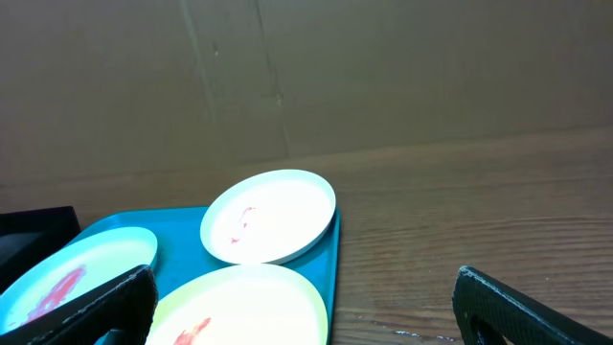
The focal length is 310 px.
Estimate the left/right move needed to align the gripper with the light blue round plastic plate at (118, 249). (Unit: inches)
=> 10.6 inches left.
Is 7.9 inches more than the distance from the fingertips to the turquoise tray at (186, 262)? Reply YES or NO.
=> NO.
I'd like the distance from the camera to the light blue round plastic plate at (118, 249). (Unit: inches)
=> Roughly 17.5 inches.
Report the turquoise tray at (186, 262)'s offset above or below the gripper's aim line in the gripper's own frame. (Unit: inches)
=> 8.0 inches down.
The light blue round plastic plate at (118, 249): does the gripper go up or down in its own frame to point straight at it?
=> Down.
